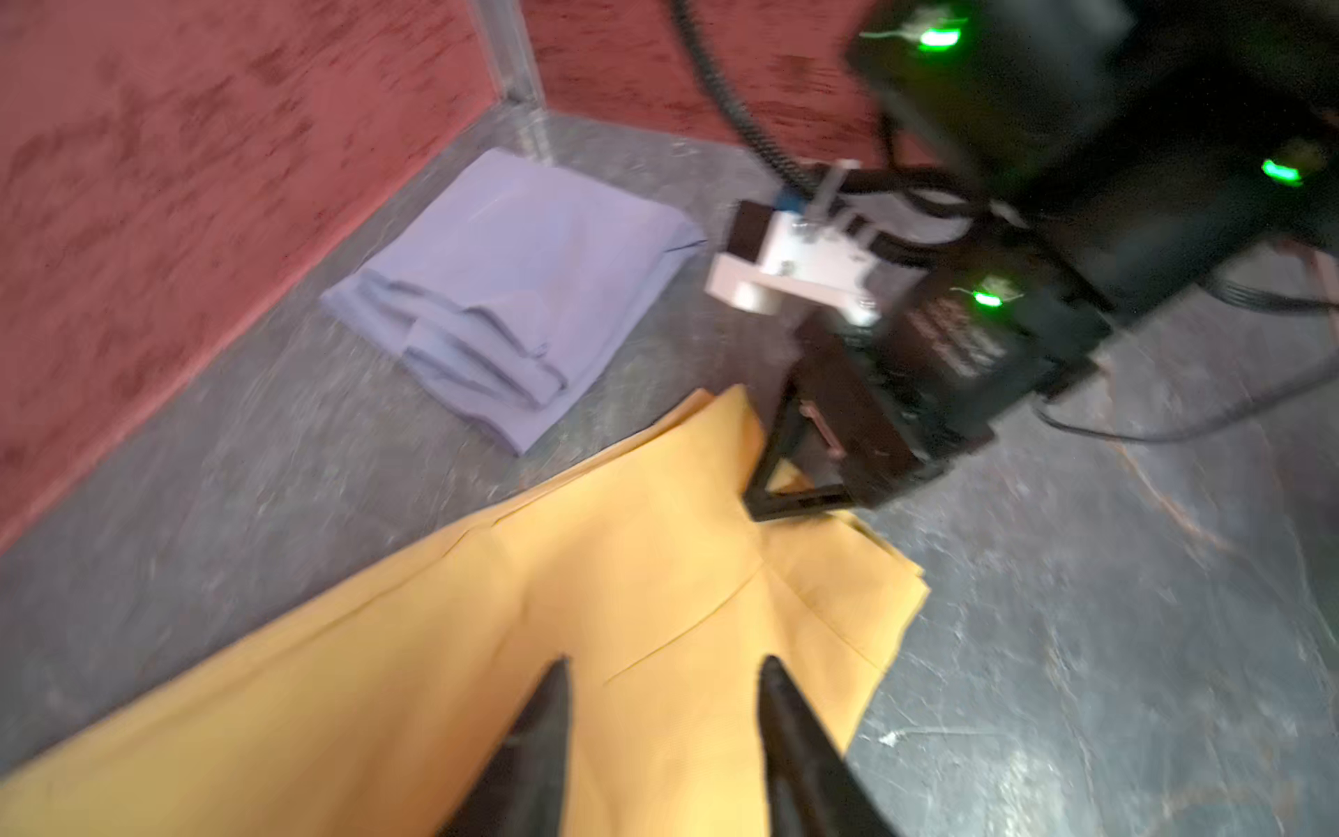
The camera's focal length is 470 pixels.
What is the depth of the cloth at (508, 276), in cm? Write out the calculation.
Real size ≈ 19.5 cm
Endpoints: (422, 383), (588, 178)
Apparent size = √((588 − 422)² + (383 − 178)²) = 264 px
Distance = focal length × real size ÷ apparent size = 470 × 19.5 ÷ 264 = 34.7 cm
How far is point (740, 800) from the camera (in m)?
0.20
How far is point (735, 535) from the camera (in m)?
0.25
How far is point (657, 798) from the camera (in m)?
0.20
